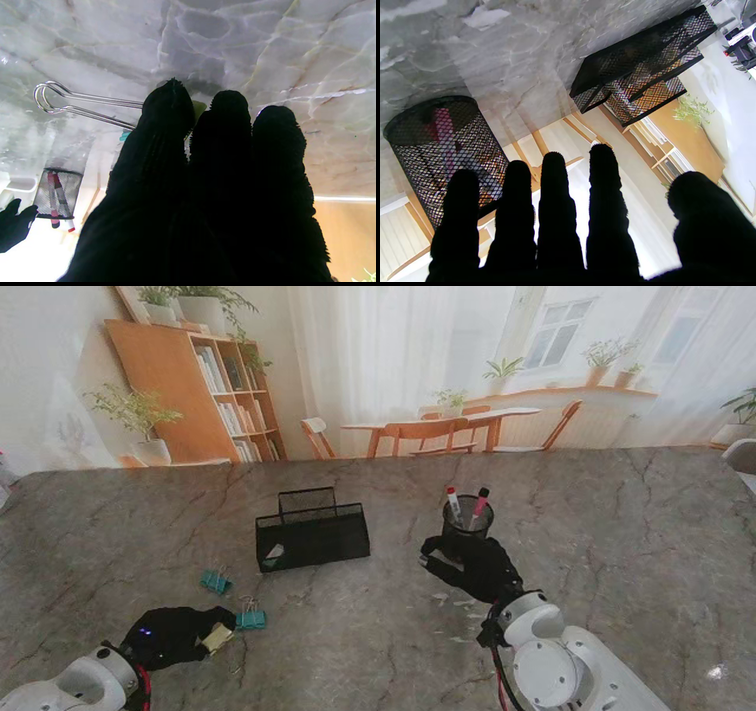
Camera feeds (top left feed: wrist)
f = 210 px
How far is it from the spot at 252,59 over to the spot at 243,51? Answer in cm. 0.6
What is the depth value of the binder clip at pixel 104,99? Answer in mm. 141
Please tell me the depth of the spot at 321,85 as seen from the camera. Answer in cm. 9.9
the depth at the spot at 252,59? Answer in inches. 3.5
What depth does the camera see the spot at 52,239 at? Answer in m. 0.829
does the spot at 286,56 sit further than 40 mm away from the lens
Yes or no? Yes
